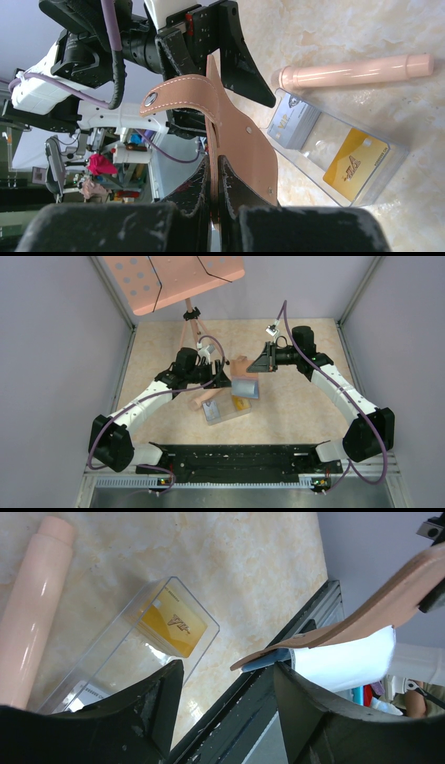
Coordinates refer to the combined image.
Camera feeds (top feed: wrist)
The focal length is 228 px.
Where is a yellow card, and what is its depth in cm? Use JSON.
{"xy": [356, 162], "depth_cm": 28.6}
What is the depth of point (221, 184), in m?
0.10
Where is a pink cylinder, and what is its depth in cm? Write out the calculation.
Location: (356, 71)
Opposite edges: (352, 61), (354, 84)
Apparent size = √((354 - 352)² + (84 - 61)²) = 23 px
Real size ≈ 3.3 cm
Depth = focal length · real size / apparent size = 228 · 3.3 / 23 = 32.7 cm
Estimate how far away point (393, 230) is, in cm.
28.1
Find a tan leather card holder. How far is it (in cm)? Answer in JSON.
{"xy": [246, 142], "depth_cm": 19.0}
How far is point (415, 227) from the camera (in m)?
0.26
